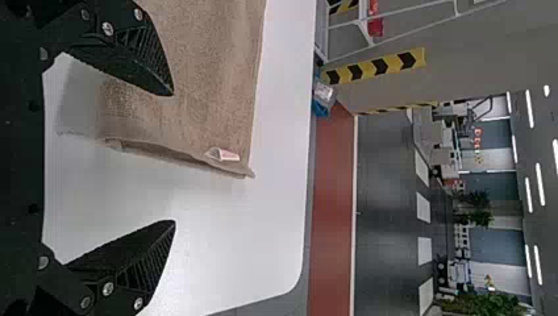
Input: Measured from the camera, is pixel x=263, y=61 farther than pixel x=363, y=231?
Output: no
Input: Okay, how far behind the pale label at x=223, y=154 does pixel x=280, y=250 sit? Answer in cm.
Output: 10.0cm
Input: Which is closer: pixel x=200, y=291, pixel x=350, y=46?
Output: pixel x=200, y=291
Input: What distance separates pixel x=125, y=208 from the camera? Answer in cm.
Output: 21.9cm
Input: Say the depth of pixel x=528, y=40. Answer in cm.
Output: 170.7cm
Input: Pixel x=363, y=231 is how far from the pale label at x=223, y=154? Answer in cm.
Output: 315.7cm
